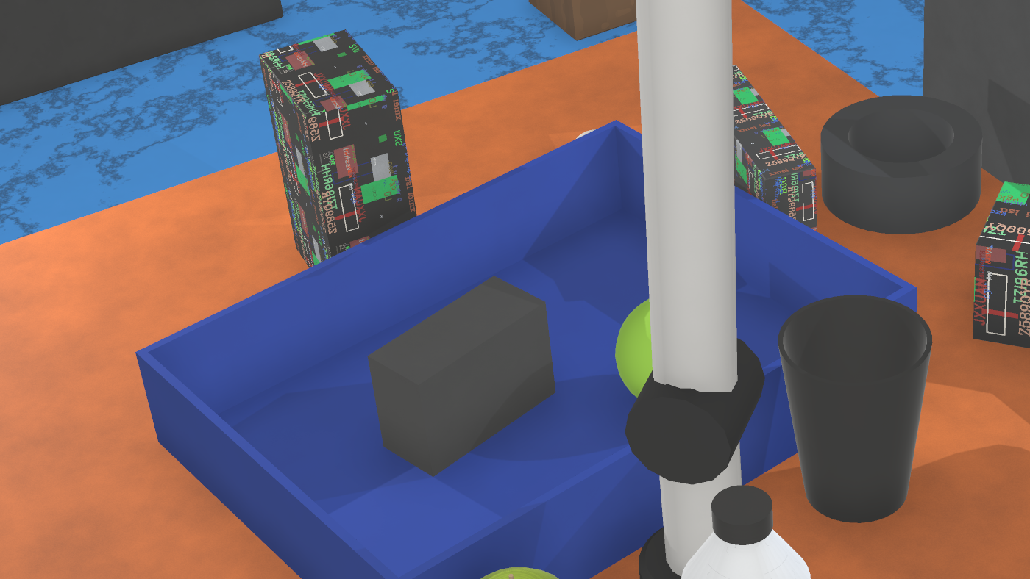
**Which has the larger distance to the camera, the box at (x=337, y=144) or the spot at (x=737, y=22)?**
spot at (x=737, y=22)

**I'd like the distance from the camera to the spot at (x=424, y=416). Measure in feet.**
4

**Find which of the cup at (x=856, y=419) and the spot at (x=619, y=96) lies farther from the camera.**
spot at (x=619, y=96)

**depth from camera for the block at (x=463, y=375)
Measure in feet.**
4

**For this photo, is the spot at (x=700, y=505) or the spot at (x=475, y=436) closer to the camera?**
spot at (x=700, y=505)

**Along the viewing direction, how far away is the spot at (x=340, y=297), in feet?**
5

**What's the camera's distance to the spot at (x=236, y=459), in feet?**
4

